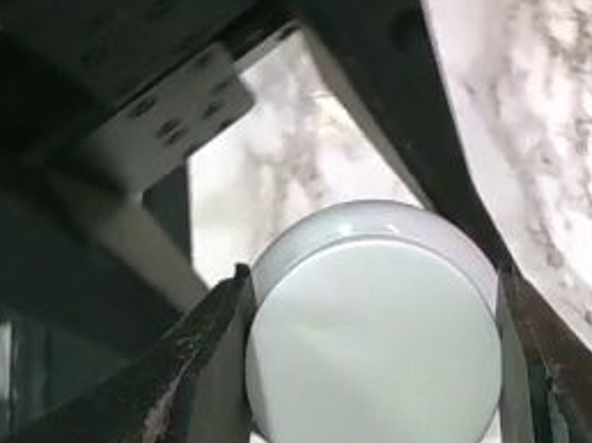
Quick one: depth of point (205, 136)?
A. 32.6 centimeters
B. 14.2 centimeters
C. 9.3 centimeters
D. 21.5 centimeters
D. 21.5 centimeters
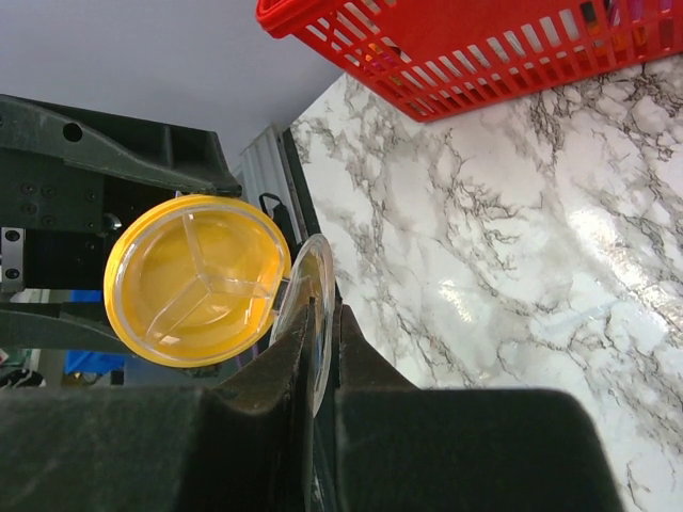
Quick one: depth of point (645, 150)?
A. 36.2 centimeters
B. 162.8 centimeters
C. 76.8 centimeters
A. 36.2 centimeters
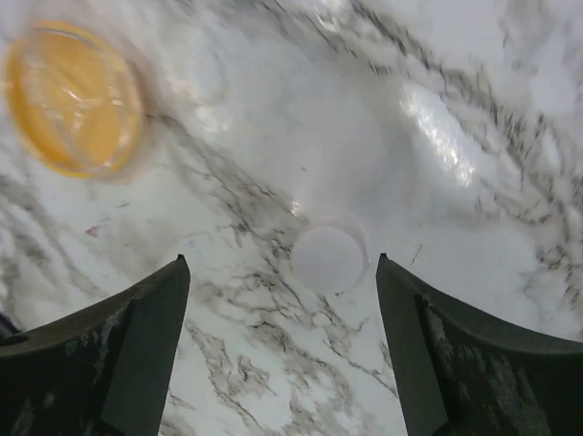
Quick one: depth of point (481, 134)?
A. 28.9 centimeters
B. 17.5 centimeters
B. 17.5 centimeters
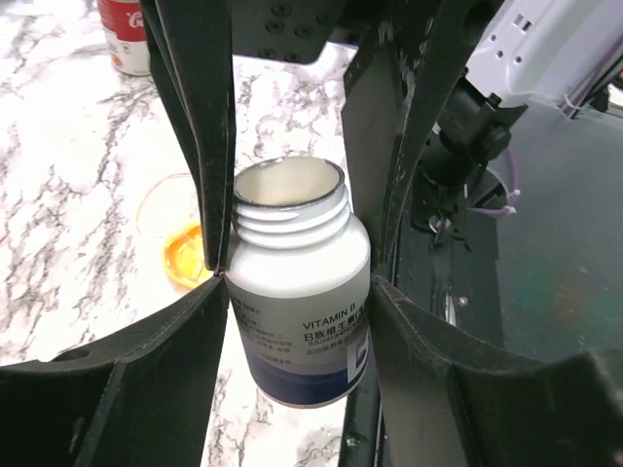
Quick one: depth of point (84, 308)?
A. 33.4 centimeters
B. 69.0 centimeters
A. 33.4 centimeters
